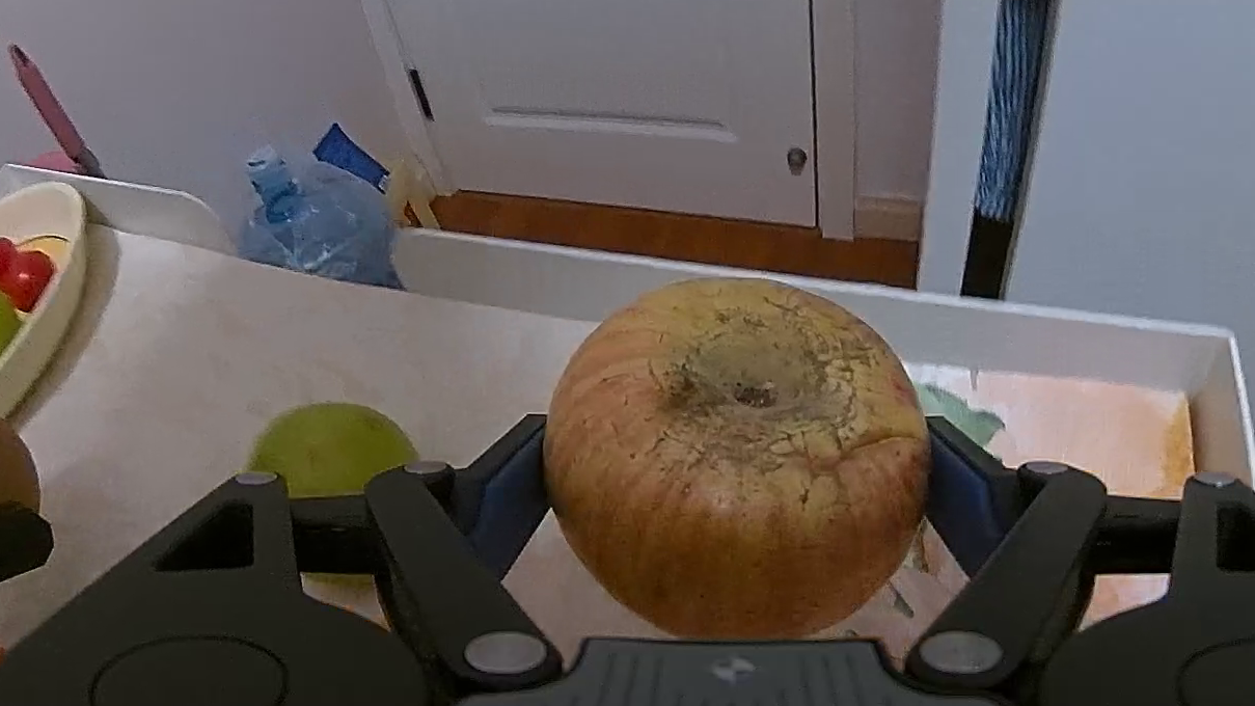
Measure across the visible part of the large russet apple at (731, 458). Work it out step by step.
Physical size ≈ 5.8 cm
Edges: (544, 458), (928, 458)
Size in the image = 928 - 544 = 384 px
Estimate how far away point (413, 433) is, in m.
0.229
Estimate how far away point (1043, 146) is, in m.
0.246
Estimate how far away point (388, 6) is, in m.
1.264
